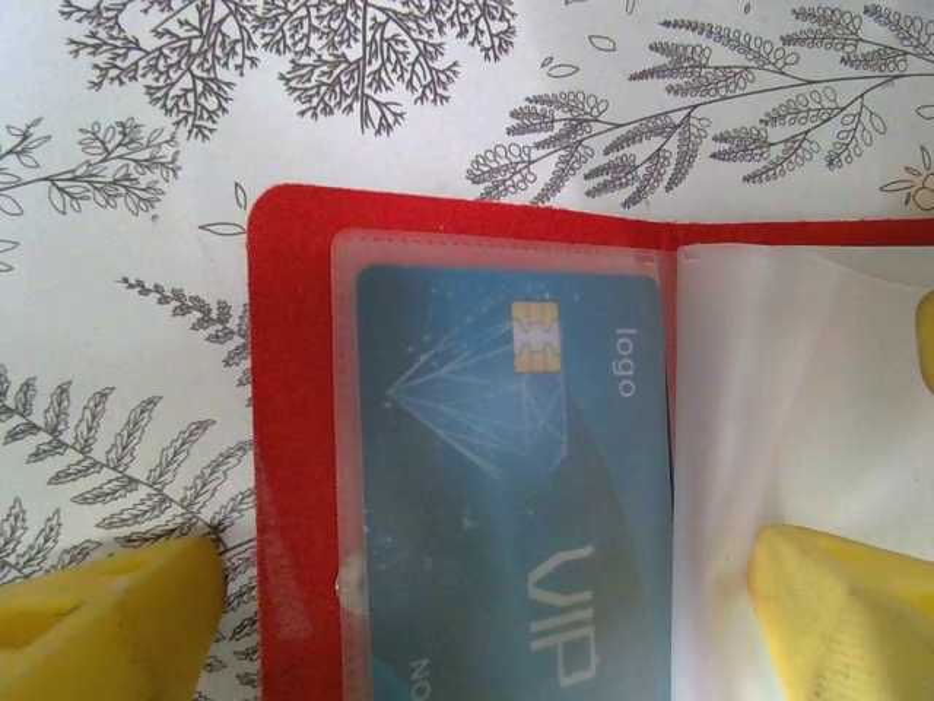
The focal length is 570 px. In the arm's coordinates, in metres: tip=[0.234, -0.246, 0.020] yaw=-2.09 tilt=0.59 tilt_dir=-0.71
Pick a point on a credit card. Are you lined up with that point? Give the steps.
Credit card: pixel (514, 408)
Going straight down, the gripper lands at: (482, 559)
Gap right in the picture ≈ 0.004 m
Gap up in the picture ≈ 0.024 m
Picture right, in the arm's axes = (cos(yaw), sin(yaw)) = (cos(-2.09), sin(-2.09)) = (-0.496, -0.868)
Picture up, in the arm's axes = (-sin(yaw), cos(yaw)) = (0.868, -0.496)
Move = gap right × picture right + gap up × picture up = 0.004 × (-0.496, -0.868) + 0.024 × (0.868, -0.496) = (0.019, -0.015) m
Goal = tip + move = (0.234, -0.246) + (0.019, -0.015) = (0.253, -0.261) m
Distance to move = √(0.019² + (-0.015)²) = 0.024 m
Lined up (within 0.02 m)? 0.024 ≥ 0.02, so no
